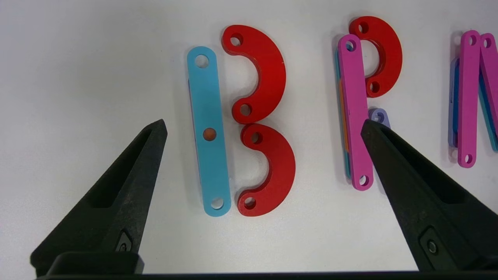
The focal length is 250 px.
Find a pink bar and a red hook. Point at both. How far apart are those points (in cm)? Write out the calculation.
Pink bar: at (350, 56), depth: about 20.2 cm
Red hook: at (256, 47), depth: about 18.5 cm
Difference across the image: about 7.6 cm
Depth difference = 20.2 - 18.5 = 1.7 cm
Distance = sqrt(difference across the image^2 + depth difference^2) = sqrt(7.6^2 + 1.7^2) = 7.8 cm
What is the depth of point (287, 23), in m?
0.198
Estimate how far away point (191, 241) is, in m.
0.189
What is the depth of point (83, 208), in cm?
7.1
